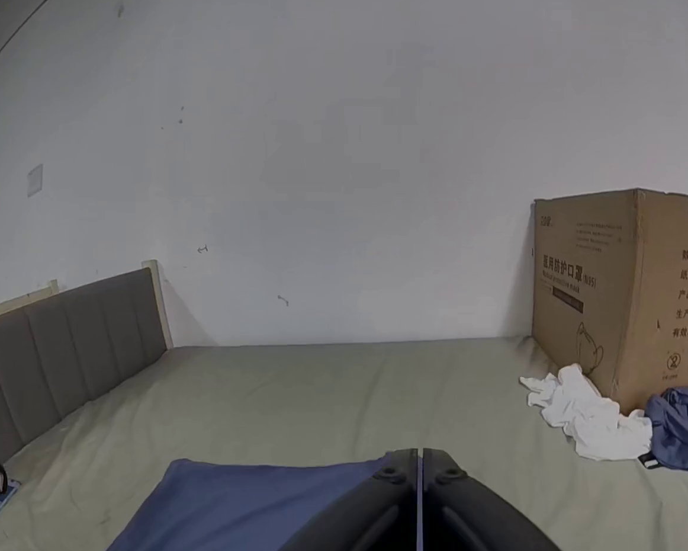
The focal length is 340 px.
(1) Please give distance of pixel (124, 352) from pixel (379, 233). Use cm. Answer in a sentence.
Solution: Measured in 3D, the distance from pixel (124, 352) to pixel (379, 233) is 105 cm.
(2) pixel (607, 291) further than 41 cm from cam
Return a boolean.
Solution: true
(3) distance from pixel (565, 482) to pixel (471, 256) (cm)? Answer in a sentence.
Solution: The actual distance between pixel (565, 482) and pixel (471, 256) is close to 84 cm.
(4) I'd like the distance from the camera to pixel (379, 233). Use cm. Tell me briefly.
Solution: Judging by eye, pixel (379, 233) is 117 cm from the camera.
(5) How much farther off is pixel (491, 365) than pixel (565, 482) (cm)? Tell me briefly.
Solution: The extra depth of pixel (491, 365) over pixel (565, 482) is 49 cm.
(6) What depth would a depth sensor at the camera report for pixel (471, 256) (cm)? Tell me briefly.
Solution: Pixel (471, 256) lies at roughly 111 cm from the camera.
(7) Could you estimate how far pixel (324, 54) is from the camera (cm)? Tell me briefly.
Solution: Pixel (324, 54) is at a depth of 111 cm.
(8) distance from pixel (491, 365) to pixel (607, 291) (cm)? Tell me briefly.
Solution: The distance separating pixel (491, 365) and pixel (607, 291) is roughly 42 cm.
